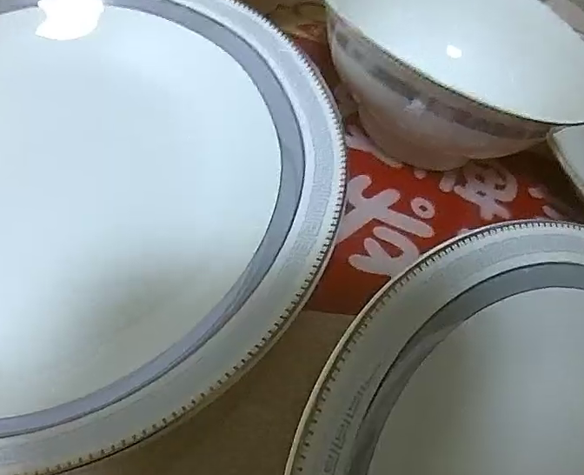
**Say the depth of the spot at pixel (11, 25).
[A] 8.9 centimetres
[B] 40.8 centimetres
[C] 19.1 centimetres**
C

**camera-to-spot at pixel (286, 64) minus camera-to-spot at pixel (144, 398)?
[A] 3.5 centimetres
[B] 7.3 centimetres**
B

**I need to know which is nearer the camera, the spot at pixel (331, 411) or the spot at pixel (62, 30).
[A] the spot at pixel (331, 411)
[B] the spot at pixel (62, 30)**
A

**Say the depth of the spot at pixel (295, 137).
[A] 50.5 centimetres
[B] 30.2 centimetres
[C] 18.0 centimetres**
C

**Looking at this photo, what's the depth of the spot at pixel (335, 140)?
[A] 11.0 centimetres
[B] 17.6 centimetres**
B

